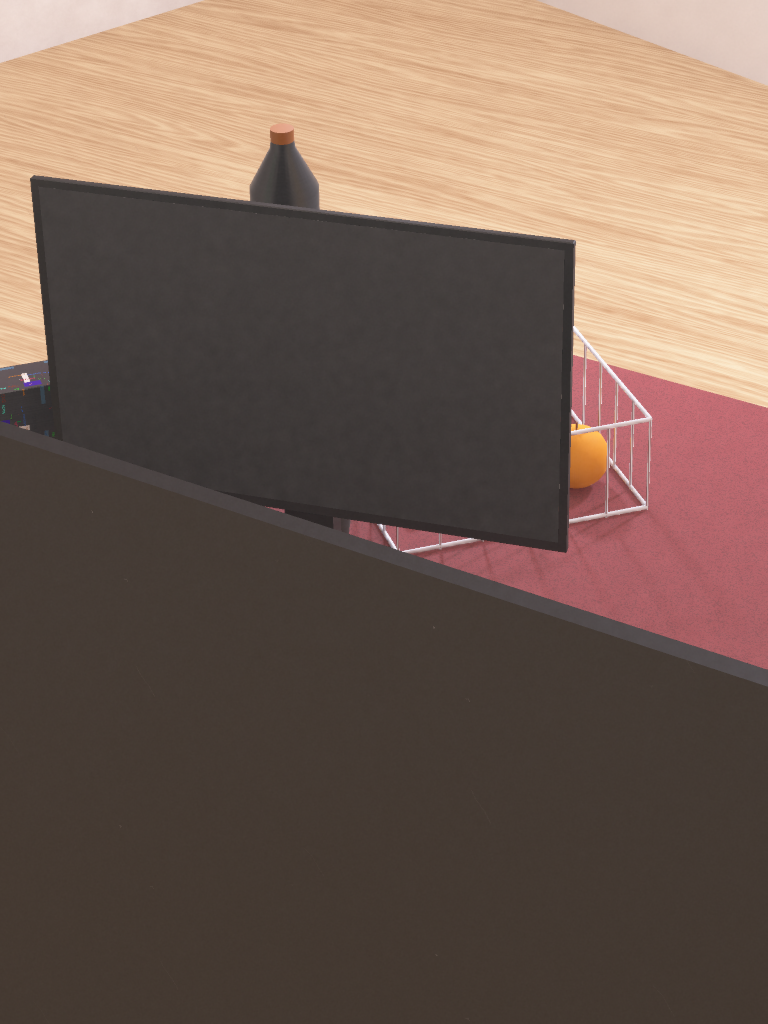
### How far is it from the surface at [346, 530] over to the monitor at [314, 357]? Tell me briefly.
Best guess: 0.36 metres.

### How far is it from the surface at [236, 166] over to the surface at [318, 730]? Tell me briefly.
Best guess: 3.46 metres.

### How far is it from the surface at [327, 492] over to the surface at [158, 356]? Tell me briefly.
Best guess: 0.23 metres.

